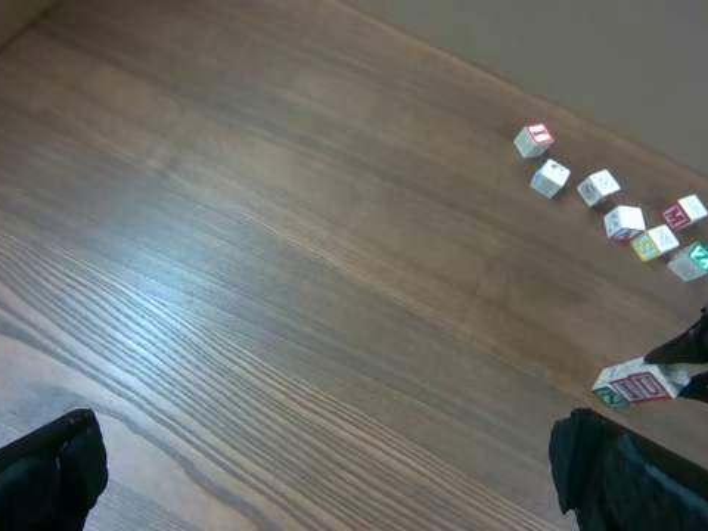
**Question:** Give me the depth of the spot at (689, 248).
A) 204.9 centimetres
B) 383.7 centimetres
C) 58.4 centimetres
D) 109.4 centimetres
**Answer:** C) 58.4 centimetres

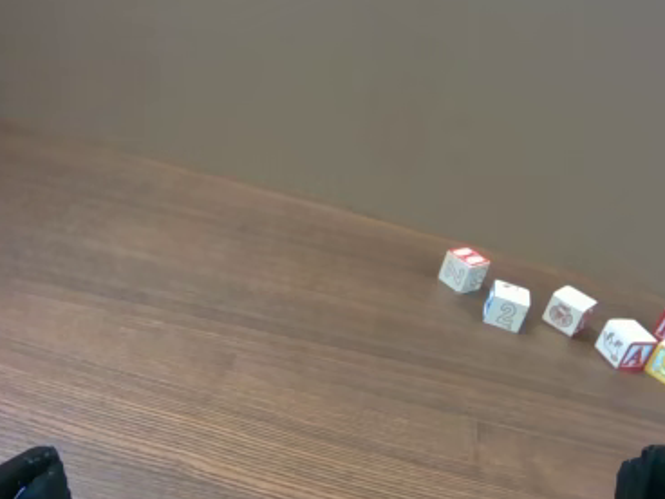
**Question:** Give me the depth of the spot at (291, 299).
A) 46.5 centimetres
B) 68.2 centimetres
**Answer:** A) 46.5 centimetres

